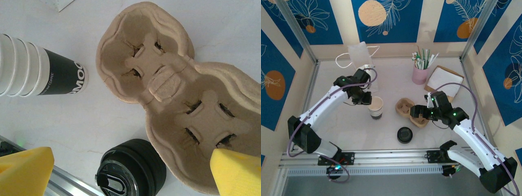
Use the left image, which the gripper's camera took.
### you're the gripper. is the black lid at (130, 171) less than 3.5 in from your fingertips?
no

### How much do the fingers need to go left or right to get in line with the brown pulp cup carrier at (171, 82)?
Something like 3.9 cm to the right.

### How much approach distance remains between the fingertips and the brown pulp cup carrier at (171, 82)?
About 8.0 cm.

